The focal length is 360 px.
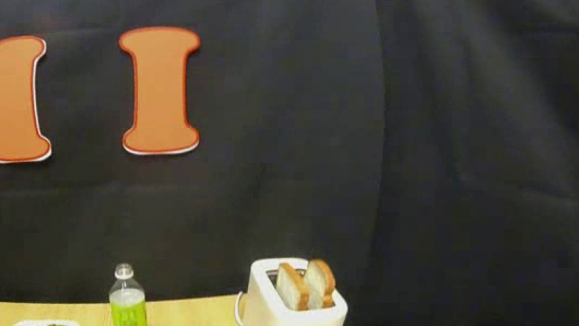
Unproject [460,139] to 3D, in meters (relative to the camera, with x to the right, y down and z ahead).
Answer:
(0.390, -0.067, 0.713)

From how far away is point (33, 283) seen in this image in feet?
2.022

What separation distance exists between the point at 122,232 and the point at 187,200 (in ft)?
0.553

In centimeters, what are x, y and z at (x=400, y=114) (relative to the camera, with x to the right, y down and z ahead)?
(29.2, -14.2, 86.1)

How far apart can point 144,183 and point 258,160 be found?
0.260m

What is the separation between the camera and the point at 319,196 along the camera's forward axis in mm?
867

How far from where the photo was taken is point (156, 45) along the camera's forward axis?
662 millimetres

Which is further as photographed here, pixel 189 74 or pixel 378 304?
pixel 378 304

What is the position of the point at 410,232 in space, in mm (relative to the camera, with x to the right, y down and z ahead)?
(311, 181, 823)

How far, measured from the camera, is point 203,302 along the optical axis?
712mm

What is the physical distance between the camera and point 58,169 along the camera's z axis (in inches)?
24.20

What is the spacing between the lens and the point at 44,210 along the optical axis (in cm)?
61.2

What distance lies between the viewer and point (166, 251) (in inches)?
29.06

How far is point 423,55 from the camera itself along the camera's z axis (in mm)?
778

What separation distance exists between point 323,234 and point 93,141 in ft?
2.025

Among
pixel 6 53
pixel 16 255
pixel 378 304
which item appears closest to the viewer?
pixel 6 53

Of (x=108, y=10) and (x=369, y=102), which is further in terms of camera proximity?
(x=369, y=102)

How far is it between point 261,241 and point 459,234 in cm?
47.6

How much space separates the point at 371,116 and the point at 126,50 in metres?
0.614

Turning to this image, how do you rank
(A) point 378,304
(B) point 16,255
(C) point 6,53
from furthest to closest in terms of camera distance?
(A) point 378,304 > (B) point 16,255 > (C) point 6,53

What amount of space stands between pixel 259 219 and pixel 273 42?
0.469 metres

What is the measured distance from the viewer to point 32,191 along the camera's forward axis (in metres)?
0.596

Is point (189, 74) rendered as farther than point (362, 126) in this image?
No
